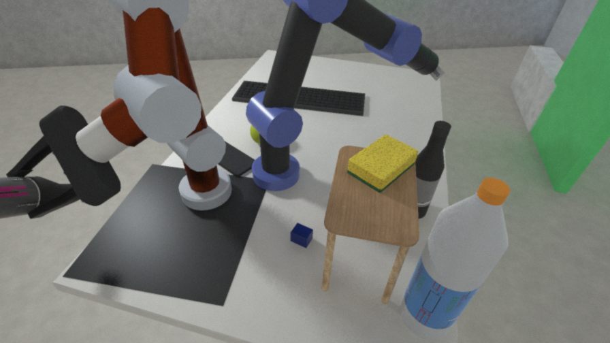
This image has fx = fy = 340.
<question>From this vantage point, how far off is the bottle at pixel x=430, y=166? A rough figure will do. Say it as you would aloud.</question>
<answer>Six hundred sixty millimetres.</answer>
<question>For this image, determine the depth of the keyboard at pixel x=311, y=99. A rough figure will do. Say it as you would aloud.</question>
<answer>One thousand one hundred twelve millimetres.</answer>
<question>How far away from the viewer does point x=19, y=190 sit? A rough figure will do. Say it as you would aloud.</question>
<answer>Four hundred ninety-two millimetres.</answer>
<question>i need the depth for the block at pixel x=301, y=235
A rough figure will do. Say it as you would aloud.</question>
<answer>Six hundred seventy-four millimetres.</answer>
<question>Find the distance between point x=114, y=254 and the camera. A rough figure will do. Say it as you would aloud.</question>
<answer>Six hundred sixty-three millimetres.</answer>
